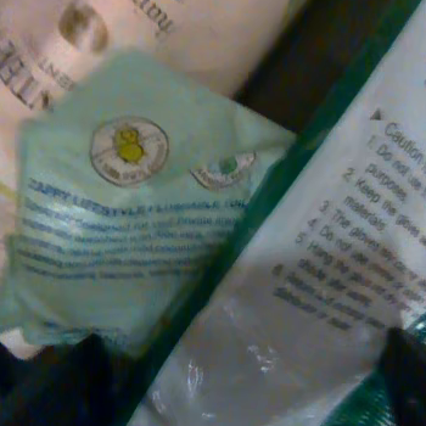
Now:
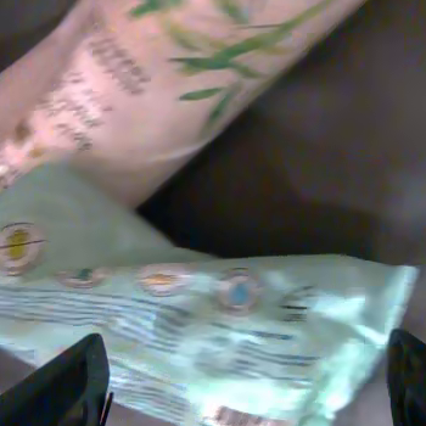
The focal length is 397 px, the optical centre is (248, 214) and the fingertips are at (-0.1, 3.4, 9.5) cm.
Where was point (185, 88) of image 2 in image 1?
out of view
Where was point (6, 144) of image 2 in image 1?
[50, 42]
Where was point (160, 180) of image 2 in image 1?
[247, 76]
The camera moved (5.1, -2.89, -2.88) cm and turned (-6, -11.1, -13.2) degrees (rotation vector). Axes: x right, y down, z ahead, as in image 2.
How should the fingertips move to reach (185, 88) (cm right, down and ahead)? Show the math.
Match in image 1: out of view, so can't triangulate
Estimated depth ≈ 9.8 cm
Right of the camera = (x - centre x) · depth / focal length = (185 - 248) · 9.8 / 397 = -1.6 cm
Down from the camera = (y - centre y) · depth / focal length = (88 - 214) · 9.8 / 397 = -3.1 cm
Offset = (right, down, depth) - fingertips = (-1.6, -3.1, 9.8) - (-0.1, 3.4, 9.5) = (-1.5, -6.5, 0.3) cm
Is that point where the fingertips would close? no
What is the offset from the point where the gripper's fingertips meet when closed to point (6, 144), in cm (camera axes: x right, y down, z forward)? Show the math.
Match in image 1: (50, 42)
Lens distortion: small
With the camera's turn undone = (50, 42) rotated by (6, 11.1, 13.2) degrees = (177, -29)
Shift in y = -29 - 144 = -173 px
Pixels from centre = -29 - 214 = -243 px
Depth = (focal length · move down - pixels from centre · move ahead) / shift = (397 · (-2.89) - (-243) · (-2.88)) / (-173) = (-1147.33 - 699.84) / (-173) = -1847.17 / (-173) = 10.7 cm
Right of the camera = (x - centre x) · depth / focal length = (6 - 248) · 10.7 / 397 = -6.5 cm
Down from the camera = (y - centre y) · depth / focal length = (144 - 214) · 10.7 / 397 = -1.9 cm
Offset = (right, down, depth) - fingertips = (-6.5, -1.9, 10.7) - (-0.1, 3.4, 9.5) = (-6.4, -5.3, 1.2) cm
Is that point where the fingertips would close? no
